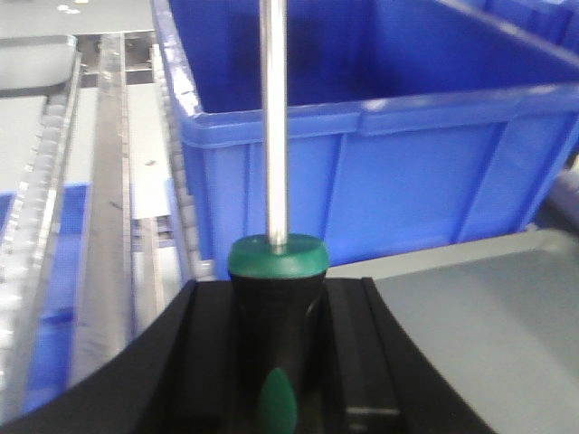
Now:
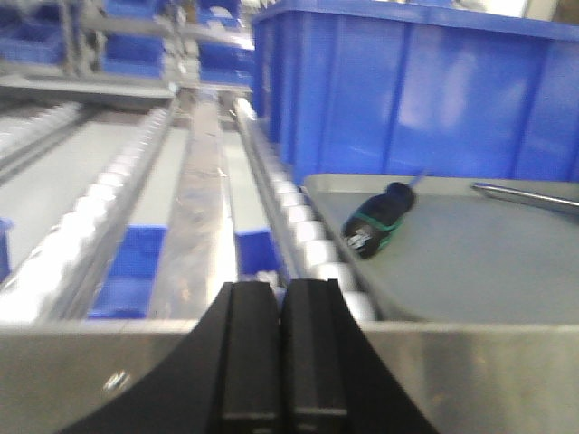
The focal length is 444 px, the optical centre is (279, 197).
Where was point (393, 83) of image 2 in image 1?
[324, 190]
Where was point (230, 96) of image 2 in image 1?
[145, 42]
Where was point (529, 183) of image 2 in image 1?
[474, 248]
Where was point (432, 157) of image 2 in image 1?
[373, 242]
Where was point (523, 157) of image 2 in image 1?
[468, 222]
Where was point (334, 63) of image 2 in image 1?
[251, 185]
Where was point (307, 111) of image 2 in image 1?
[226, 231]
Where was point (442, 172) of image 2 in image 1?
[384, 251]
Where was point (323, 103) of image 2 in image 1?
[244, 222]
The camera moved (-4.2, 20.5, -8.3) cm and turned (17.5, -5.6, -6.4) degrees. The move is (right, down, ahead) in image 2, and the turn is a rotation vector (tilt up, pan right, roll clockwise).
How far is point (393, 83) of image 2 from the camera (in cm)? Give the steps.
Match in image 1: (324, 190)
Lens distortion: small
With the camera's turn undone = (324, 190) rotated by (-17.5, 5.6, 6.4) degrees = (364, 338)
Parallax in y = 338 − 83 = 255 px
Pixels from centre = 338 − 197 = 141 px
Depth = (focal length × move down − pixels from centre × move ahead) ÷ parallax = (444 × 20.5 − 141 × (-8.3)) ÷ 255 = (9102 − (-1170.3)) ÷ 255 = 10272.3 ÷ 255 = 40.3 cm
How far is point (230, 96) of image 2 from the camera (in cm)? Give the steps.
Match in image 1: (145, 42)
Lens distortion: small
With the camera's turn undone = (145, 42) rotated by (-17.5, 5.6, 6.4) degrees = (207, 175)
Parallax in y = 175 − 96 = 79 px
Pixels from centre = 175 − 197 = -22 px
Depth = (focal length × move down − pixels from centre × move ahead) ÷ parallax = (444 × 20.5 − (-22) × (-8.3)) ÷ 79 = (9102 − 182.6) ÷ 79 = 8919.4 ÷ 79 = 112.9 cm
